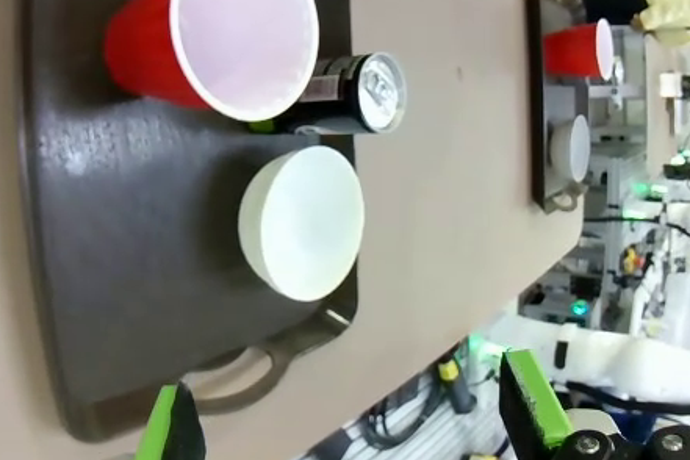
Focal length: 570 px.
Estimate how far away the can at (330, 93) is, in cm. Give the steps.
True span ≈ 4.9 cm
Edges: (330, 60), (330, 133)
Span in the image = 133 - 60 = 73 px
Depth = focal length * true span / span in the image = 570 * 4.9 / 73 = 38.3 cm
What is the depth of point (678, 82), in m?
2.341
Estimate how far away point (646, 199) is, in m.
2.365
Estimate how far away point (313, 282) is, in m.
0.425
